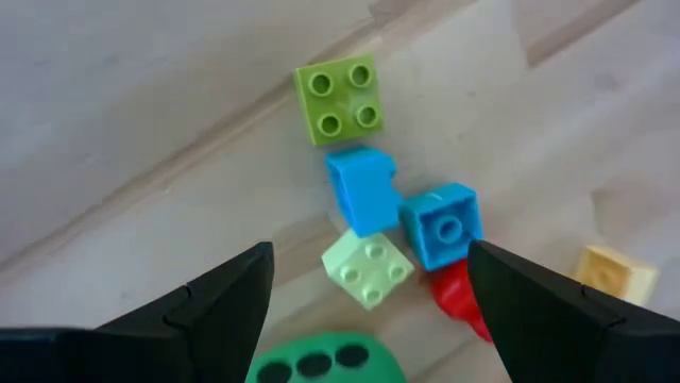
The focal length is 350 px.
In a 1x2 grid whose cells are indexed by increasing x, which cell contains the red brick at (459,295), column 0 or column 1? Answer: Column 1
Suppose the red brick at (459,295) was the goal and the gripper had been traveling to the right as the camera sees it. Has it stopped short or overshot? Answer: Stopped short
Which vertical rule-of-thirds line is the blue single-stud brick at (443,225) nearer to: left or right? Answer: Right
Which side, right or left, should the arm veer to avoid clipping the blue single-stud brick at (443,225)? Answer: Left
